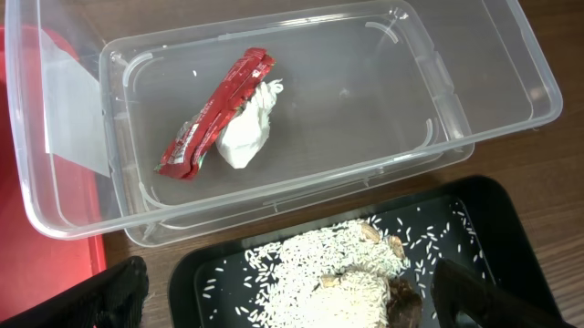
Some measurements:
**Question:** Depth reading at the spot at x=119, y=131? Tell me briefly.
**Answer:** Close to 24.3 centimeters.

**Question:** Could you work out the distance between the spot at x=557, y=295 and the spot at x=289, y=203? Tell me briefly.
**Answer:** approx 25.0 centimeters

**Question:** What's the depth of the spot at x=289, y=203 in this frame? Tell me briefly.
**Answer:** It's roughly 24.9 centimeters from the lens.

